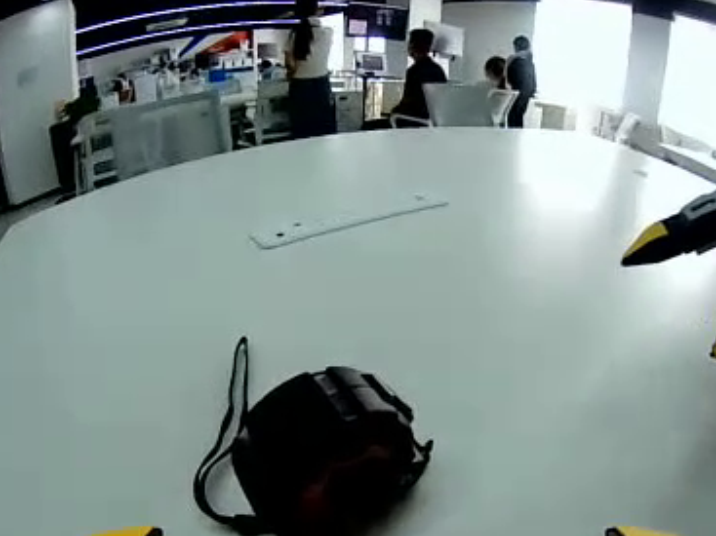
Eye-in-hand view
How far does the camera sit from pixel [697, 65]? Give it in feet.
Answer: From the lens, pixel [697, 65] is about 10.9 feet away.
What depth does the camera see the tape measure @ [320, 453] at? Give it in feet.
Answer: The tape measure @ [320, 453] is at a depth of 0.5 feet.
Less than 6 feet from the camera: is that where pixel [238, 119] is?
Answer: No
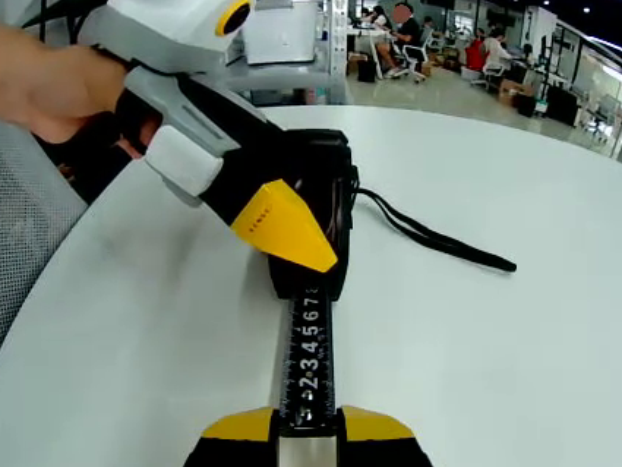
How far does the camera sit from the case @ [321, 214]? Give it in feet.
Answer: From the lens, the case @ [321, 214] is about 0.5 feet away.
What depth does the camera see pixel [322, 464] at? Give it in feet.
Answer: Pixel [322, 464] is at a depth of 0.4 feet.
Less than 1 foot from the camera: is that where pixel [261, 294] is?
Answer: Yes
